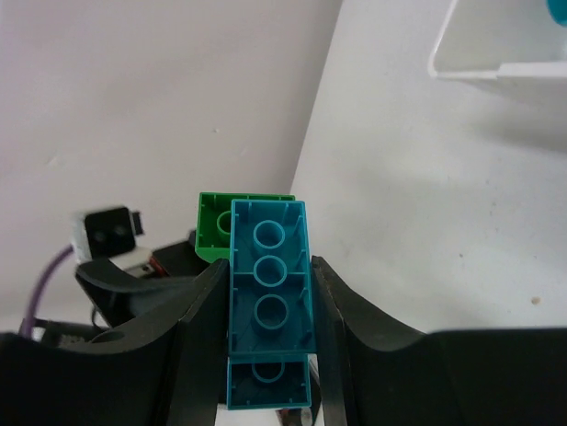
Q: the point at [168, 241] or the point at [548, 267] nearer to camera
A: point at [548, 267]
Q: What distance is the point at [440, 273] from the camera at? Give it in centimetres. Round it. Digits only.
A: 31
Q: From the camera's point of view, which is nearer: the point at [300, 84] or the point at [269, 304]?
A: point at [269, 304]
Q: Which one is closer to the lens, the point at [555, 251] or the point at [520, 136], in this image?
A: point at [555, 251]
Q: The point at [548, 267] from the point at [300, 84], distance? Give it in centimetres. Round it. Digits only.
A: 62
